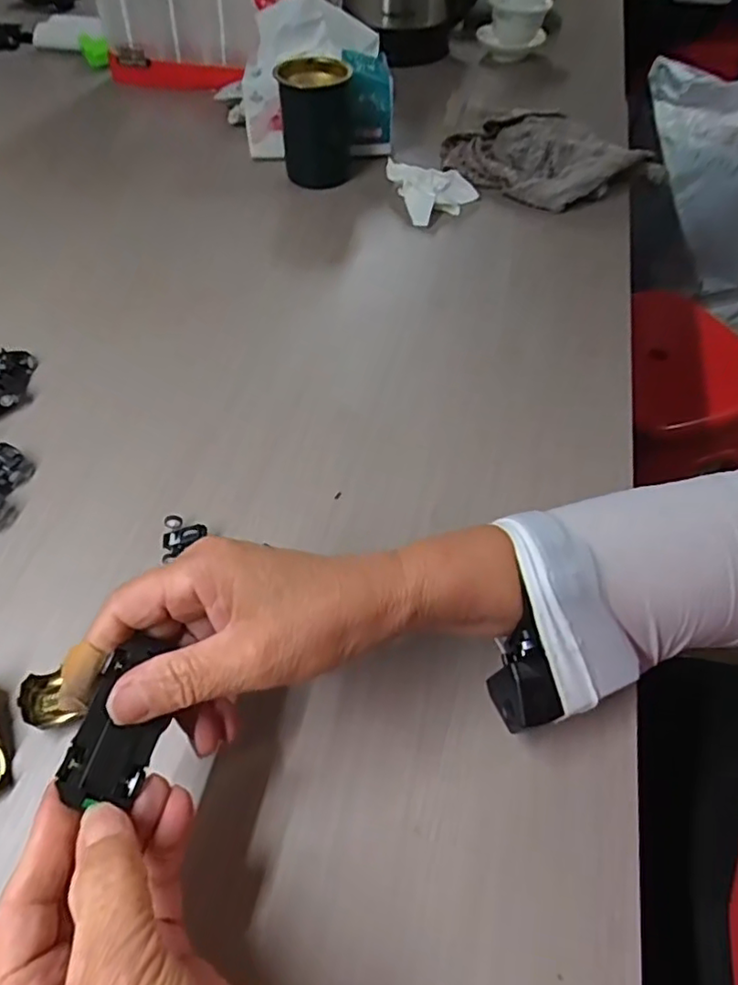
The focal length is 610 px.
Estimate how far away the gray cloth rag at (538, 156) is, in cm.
65.7
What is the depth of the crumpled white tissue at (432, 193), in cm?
63.8
